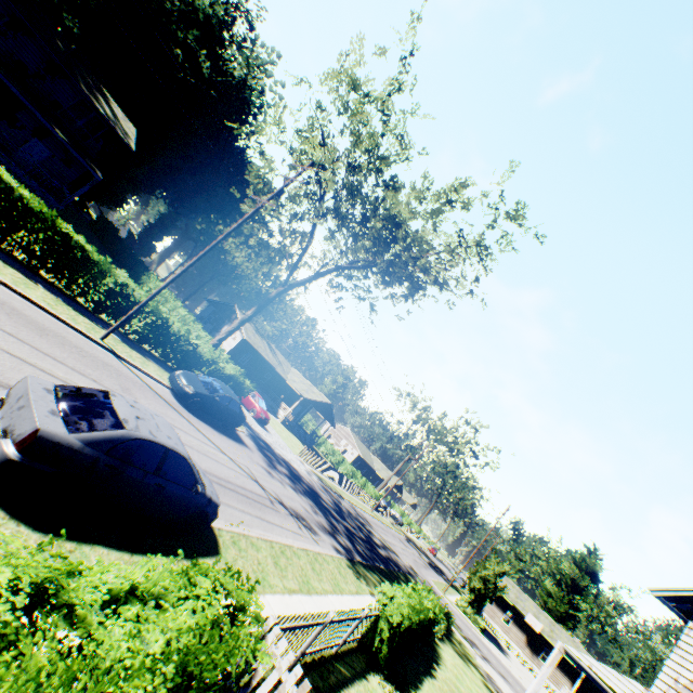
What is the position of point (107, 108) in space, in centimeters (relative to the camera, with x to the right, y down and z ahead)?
(-1923, -1914, 2791)

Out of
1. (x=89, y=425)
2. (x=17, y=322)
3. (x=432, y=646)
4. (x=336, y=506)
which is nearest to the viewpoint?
(x=89, y=425)

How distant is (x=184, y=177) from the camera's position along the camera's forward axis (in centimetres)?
5016

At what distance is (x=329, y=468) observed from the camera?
3744cm

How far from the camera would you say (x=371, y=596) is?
15.2 meters

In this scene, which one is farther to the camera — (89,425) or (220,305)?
(220,305)

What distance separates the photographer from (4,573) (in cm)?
230

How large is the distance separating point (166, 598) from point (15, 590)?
53.7 inches

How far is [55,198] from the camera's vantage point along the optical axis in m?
25.8

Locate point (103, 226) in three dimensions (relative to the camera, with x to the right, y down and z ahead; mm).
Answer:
(-35385, -17417, 50438)

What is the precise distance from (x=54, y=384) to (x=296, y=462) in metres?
24.1

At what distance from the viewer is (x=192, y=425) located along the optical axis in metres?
14.7

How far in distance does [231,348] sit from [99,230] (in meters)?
29.1

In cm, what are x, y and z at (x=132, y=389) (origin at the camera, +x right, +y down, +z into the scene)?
(-772, 154, 1252)

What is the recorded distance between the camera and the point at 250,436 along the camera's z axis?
882 inches

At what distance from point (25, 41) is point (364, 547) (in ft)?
133

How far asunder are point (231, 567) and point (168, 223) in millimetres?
77149

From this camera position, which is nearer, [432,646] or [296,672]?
[296,672]

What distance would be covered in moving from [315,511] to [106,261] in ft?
54.9

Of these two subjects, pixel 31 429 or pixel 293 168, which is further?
pixel 293 168

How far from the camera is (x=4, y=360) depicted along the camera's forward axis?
7.71 m

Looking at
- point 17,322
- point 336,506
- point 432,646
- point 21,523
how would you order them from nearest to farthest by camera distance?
1. point 21,523
2. point 17,322
3. point 432,646
4. point 336,506

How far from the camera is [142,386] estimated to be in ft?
44.9
